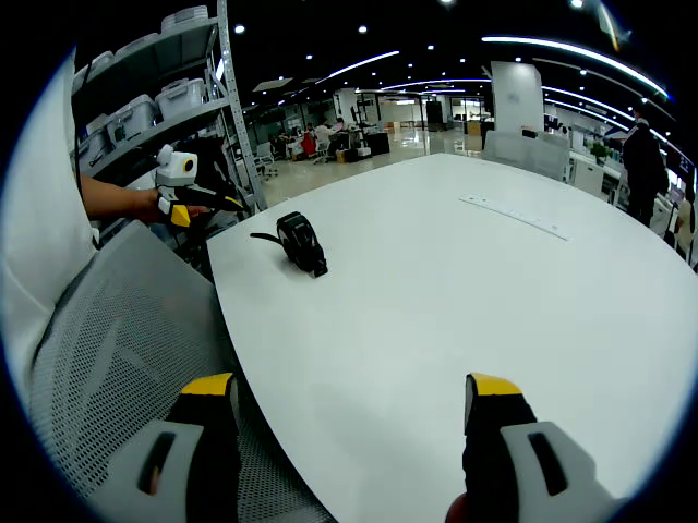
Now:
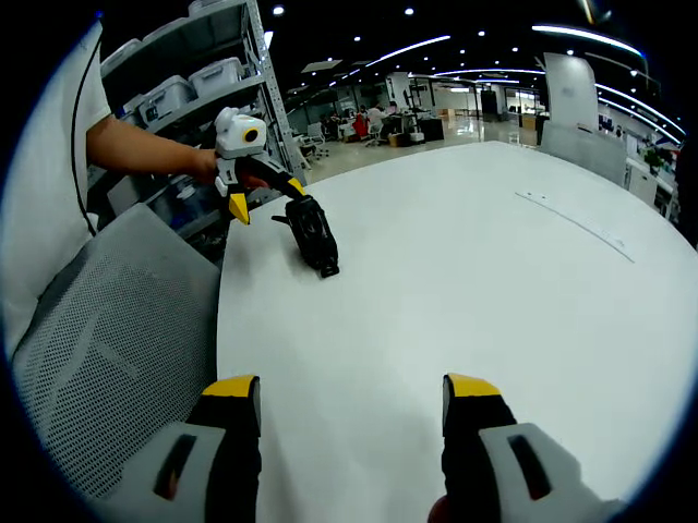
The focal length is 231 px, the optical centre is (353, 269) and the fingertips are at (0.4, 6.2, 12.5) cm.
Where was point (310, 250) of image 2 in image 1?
[301, 256]
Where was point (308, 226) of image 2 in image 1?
[301, 235]
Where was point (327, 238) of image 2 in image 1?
[315, 246]
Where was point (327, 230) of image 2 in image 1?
[315, 239]
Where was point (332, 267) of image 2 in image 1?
[322, 268]
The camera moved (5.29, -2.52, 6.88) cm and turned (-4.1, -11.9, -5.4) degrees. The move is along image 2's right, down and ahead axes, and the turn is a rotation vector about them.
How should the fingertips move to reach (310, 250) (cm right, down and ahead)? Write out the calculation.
Match in image 1: (301, 256)
Lens distortion: small
Corrected for the turn = (301, 256) rotated by (4.1, 11.9, 5.4) degrees = (352, 237)
Shift in x = 352 - 310 = 42 px
Pixels from centre = 352 - 353 = -1 px
Depth = (focal length * move right - pixels from centre * move ahead) / shift = (231 * 5.29 - (-1) * 6.88) / 42 = (1221.99 - (-6.88)) / 42 = 1228.87 / 42 = 29.3 cm
Right of the camera = (x - centre x) * depth / focal length = (310 - 353) * 29.3 / 231 = -5.5 cm
Down from the camera = (y - centre y) * depth / focal length = (250 - 269) * 29.3 / 231 = -2.4 cm
Offset = (right, down, depth) - fingertips = (-5.5, -2.4, 29.3) - (0.4, 6.2, 12.5) = (-5.9, -8.6, 16.8) cm
If I closed now, would that point be between the fingertips? no
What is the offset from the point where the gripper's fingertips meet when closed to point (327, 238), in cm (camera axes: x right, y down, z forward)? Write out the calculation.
Match in image 1: (315, 246)
Lens distortion: small
Corrected for the turn = (315, 246) rotated by (4.1, 11.9, 5.4) degrees = (366, 228)
Shift in x = 366 - 327 = 39 px
Pixels from centre = 366 - 353 = 13 px
Depth = (focal length * move right - pixels from centre * move ahead) / shift = (231 * 5.29 - 13 * 6.88) / 39 = (1221.99 - 89.44) / 39 = 1132.55 / 39 = 29.0 cm
Right of the camera = (x - centre x) * depth / focal length = (327 - 353) * 29.0 / 231 = -3.3 cm
Down from the camera = (y - centre y) * depth / focal length = (238 - 269) * 29.0 / 231 = -3.9 cm
Offset = (right, down, depth) - fingertips = (-3.3, -3.9, 29.0) - (0.4, 6.2, 12.5) = (-3.7, -10.1, 16.5) cm
If I closed now, would that point be between the fingertips? no
